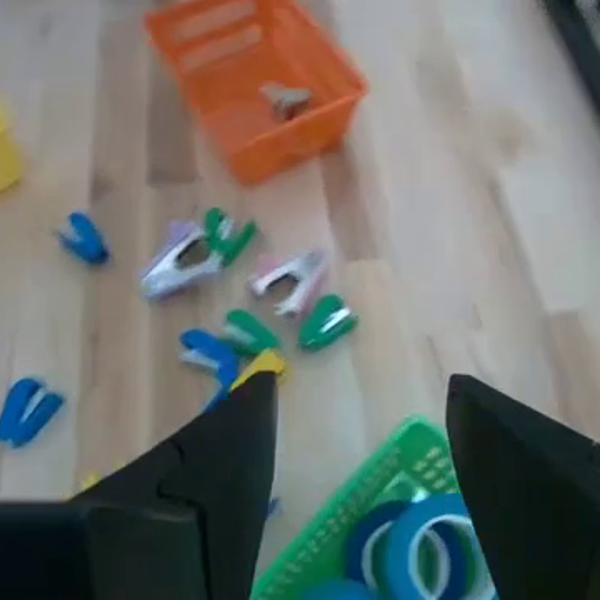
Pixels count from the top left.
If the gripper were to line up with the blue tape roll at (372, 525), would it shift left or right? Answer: Right!
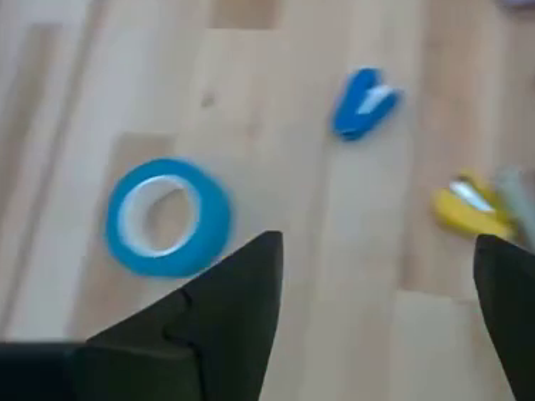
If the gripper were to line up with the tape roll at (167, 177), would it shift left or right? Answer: Left!
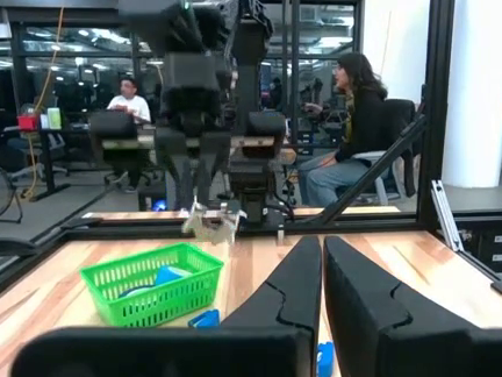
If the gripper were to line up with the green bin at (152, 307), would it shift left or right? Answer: Left!
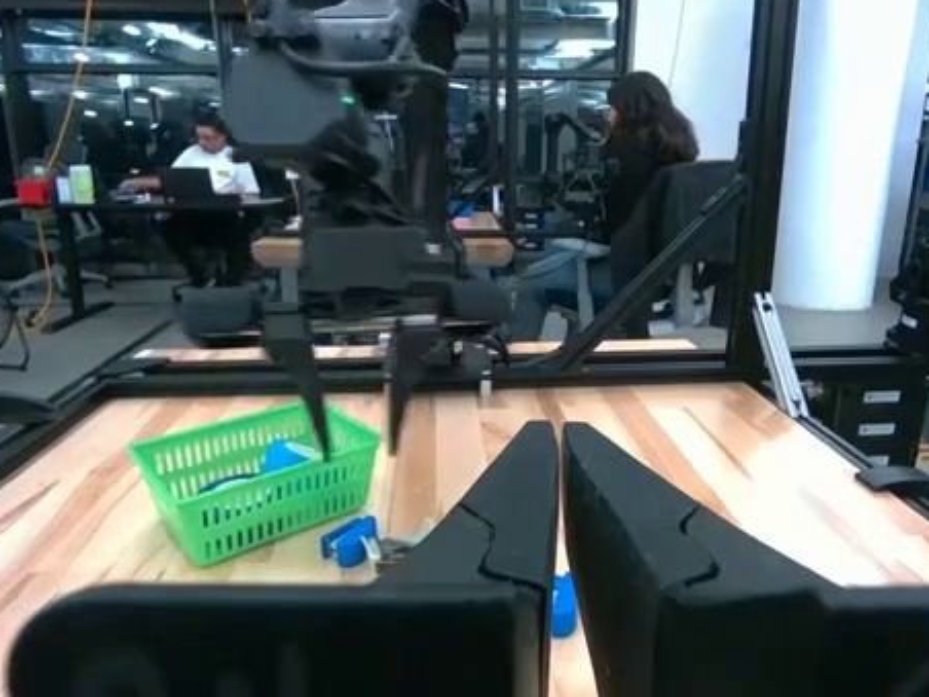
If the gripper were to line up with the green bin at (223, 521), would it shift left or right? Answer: Left!
